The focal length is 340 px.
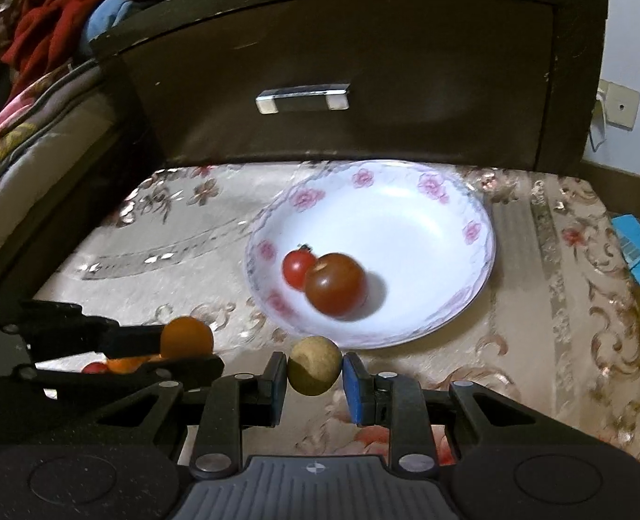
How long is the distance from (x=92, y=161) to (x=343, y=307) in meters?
0.403

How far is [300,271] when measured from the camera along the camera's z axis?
0.242 metres

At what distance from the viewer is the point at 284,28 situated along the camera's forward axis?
26.0 centimetres

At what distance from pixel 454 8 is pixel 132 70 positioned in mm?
354

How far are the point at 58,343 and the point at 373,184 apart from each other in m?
0.268

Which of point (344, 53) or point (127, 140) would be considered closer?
point (344, 53)

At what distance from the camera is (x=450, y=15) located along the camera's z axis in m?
0.210

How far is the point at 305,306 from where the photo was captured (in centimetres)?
24.1

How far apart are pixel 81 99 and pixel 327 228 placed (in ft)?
1.239

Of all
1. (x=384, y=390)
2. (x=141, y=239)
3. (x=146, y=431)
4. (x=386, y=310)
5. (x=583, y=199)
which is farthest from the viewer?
(x=141, y=239)

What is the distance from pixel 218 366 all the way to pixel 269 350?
74mm

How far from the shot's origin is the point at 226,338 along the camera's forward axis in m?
0.250

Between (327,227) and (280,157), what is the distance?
0.426 feet

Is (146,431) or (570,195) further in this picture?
(570,195)

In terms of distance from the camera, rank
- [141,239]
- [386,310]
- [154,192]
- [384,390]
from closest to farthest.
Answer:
1. [384,390]
2. [386,310]
3. [141,239]
4. [154,192]

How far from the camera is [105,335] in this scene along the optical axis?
0.158m

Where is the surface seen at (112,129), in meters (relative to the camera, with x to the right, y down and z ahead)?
(-0.296, -0.192, 0.409)

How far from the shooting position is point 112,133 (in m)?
0.410

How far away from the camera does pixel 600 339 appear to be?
0.176 metres

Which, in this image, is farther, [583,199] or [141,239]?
[141,239]

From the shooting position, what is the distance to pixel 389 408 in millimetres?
89

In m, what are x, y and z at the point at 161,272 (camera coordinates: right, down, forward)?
(-0.154, 0.011, 0.312)

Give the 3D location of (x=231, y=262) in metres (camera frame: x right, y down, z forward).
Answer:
(-0.079, 0.002, 0.303)
